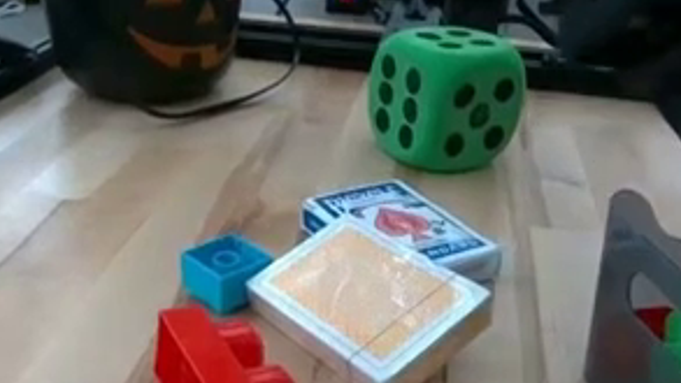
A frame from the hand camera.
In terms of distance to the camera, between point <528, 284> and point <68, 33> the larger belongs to point <68, 33>.
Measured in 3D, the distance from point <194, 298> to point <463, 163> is 9.4 inches.
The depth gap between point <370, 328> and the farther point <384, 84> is 8.9 inches.
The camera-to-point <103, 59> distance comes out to 23.0 inches.
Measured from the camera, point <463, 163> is 21.0 inches away.
